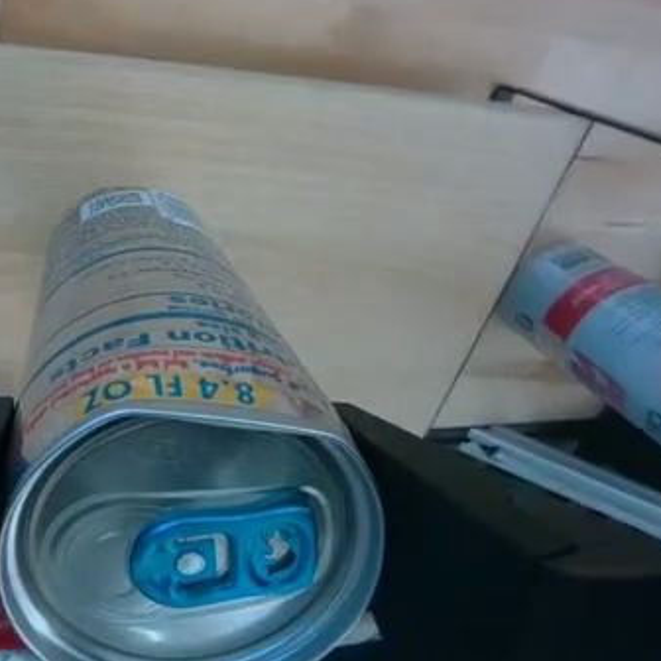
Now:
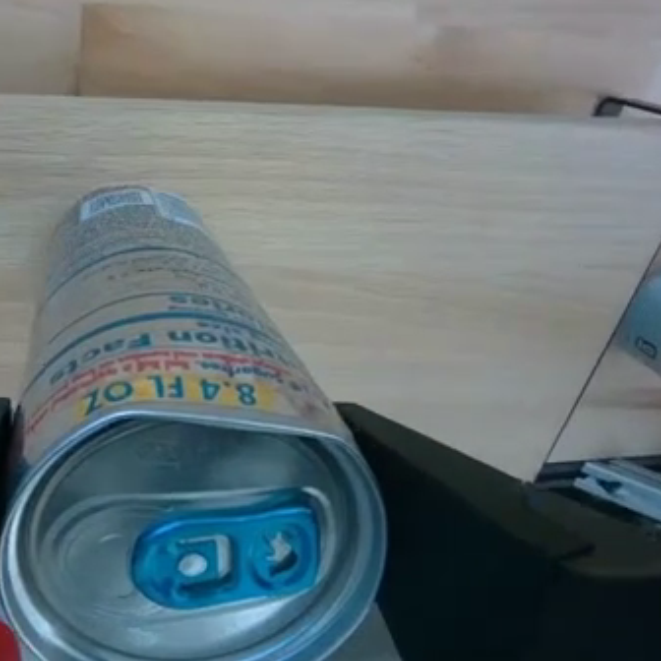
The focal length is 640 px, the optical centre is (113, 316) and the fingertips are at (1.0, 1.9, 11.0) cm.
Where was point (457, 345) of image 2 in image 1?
[356, 311]
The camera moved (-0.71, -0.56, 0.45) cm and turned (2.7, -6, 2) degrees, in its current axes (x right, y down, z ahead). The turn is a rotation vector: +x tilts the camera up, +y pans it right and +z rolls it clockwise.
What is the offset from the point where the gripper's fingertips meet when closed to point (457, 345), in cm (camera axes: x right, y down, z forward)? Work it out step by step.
Same point in image 1: (356, 311)
Lens distortion: small, but there's too little parallax to triangulate reliably
Estimated depth ~ 25.7 cm
Right of the camera = (x - centre x) * depth / focal length = (457 - 113) * 25.7 / 640 = 13.8 cm
Down from the camera = (y - centre y) * depth / focal length = (345 - 316) * 25.7 / 640 = 1.2 cm
From the fingertips = (right, down, depth) - fingertips = (13.8, 1.2, 25.7) - (1.0, 1.9, 11.0) = (12.8, -0.7, 14.7) cm
Between the fingers? no
